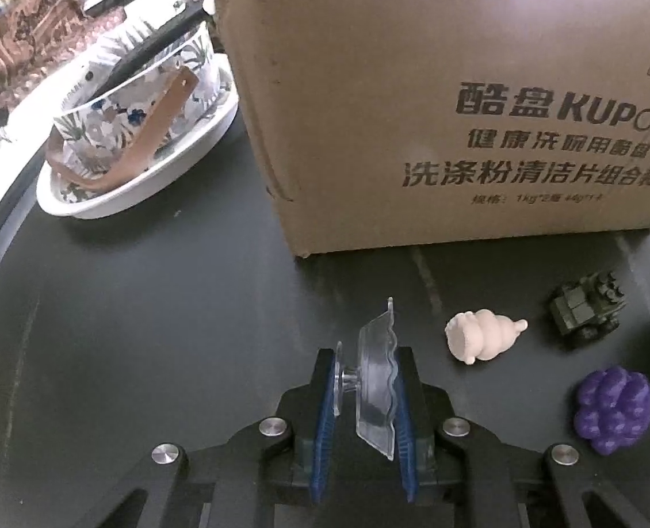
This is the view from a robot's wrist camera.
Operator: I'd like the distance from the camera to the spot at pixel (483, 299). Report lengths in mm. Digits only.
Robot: 155
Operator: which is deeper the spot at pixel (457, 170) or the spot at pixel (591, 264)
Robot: spot at pixel (591, 264)
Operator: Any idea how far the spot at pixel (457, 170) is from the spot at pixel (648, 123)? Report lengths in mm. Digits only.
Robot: 89
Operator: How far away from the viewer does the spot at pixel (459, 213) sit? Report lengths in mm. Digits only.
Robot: 149
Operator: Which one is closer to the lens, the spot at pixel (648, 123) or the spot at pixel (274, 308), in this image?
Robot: spot at pixel (648, 123)
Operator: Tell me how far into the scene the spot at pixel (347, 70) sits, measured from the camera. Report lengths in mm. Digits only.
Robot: 90
